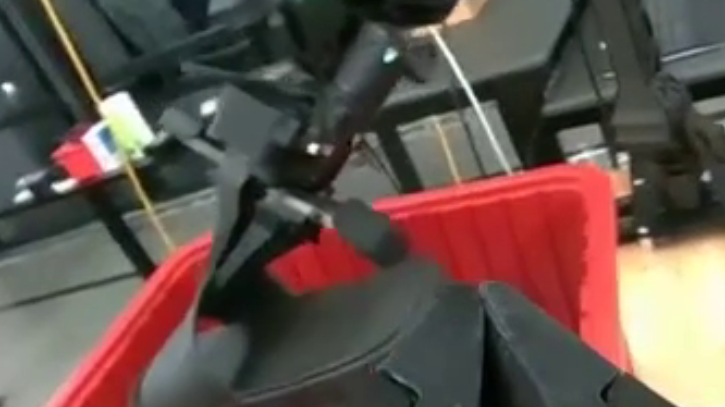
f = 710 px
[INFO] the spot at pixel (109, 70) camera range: 4444 millimeters.
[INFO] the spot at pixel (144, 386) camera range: 473 millimeters.
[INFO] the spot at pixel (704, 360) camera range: 612 millimeters.
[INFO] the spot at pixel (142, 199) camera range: 2839 millimeters.
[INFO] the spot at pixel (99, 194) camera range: 2898 millimeters.
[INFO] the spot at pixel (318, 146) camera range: 443 millimeters.
